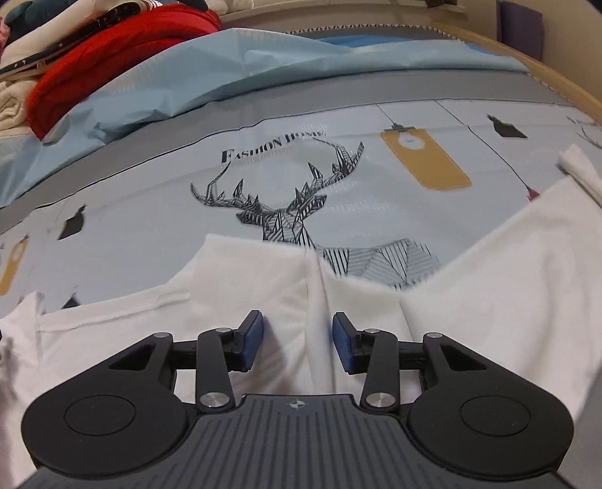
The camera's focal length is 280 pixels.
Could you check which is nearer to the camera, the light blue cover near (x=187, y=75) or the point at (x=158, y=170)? The point at (x=158, y=170) is closer to the camera.
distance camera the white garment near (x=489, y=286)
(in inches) 6.2 inches, roughly.
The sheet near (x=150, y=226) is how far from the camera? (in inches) Estimated at 10.3 inches.
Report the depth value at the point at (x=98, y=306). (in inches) That's 8.2 inches.
